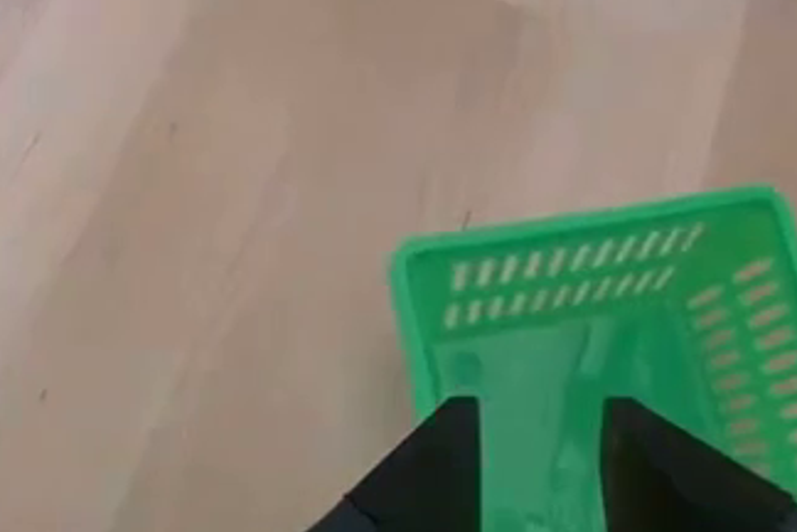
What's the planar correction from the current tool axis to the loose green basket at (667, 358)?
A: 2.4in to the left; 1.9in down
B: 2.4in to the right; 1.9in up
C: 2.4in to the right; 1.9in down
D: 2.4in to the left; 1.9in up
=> C
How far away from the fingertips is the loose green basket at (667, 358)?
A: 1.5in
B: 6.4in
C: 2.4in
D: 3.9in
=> B
